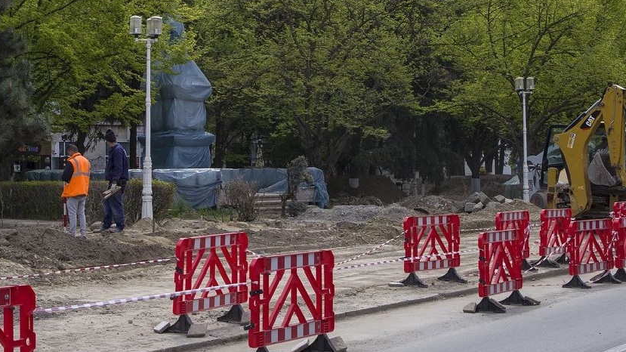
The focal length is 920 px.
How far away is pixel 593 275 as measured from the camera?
1741 centimetres

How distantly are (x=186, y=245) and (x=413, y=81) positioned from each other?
123 ft

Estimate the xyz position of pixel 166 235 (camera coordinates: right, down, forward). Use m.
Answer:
(-3.28, 1.33, 20.58)

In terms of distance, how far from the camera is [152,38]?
24.7 m

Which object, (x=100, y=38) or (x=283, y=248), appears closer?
(x=283, y=248)

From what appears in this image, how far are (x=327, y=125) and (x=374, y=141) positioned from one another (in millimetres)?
7270

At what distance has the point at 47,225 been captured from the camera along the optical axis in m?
24.5

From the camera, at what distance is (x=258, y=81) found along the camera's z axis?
136 feet

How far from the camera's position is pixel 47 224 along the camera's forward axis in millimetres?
24844

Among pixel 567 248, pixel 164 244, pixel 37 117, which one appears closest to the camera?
pixel 567 248

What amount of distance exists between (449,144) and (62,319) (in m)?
45.3

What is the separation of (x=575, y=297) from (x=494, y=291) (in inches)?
82.0

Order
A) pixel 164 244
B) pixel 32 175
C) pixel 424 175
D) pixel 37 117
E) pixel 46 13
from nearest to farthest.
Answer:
pixel 164 244 → pixel 37 117 → pixel 46 13 → pixel 32 175 → pixel 424 175

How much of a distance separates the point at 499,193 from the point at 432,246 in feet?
140

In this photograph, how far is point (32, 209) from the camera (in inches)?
1110

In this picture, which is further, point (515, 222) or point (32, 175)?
point (32, 175)

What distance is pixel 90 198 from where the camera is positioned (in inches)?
931

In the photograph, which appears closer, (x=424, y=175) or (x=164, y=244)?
(x=164, y=244)

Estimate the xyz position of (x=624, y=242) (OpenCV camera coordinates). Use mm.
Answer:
(5534, 1186, 16428)

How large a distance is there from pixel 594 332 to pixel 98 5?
2465 centimetres

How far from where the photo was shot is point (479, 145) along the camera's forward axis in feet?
190

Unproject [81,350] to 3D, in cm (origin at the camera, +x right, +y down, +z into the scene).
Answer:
(-249, 188, 992)

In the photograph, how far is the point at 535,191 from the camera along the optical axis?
31.9 metres
